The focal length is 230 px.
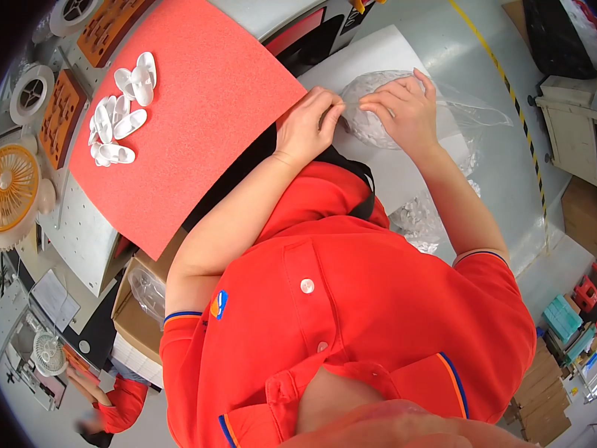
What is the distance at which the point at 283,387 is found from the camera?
5.16 inches

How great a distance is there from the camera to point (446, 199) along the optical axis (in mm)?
275

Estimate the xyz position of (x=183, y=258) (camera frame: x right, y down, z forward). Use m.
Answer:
(-0.149, 0.042, 0.269)

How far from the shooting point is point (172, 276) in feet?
0.854

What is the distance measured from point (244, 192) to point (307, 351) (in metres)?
0.209

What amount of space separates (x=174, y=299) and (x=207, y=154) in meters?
0.180

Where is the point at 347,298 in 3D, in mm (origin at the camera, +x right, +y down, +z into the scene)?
(37, 56, 164)

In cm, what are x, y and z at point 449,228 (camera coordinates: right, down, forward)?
(22.6, 0.4, 29.4)

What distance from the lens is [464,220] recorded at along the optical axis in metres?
0.268

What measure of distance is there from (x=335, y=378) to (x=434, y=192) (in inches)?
10.81

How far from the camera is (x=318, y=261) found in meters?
0.183

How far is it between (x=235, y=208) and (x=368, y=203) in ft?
0.656

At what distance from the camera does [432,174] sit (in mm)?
272

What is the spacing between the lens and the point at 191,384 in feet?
0.477

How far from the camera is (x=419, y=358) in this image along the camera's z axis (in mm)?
130

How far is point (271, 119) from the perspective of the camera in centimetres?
25.2

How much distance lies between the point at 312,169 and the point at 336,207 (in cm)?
6.9
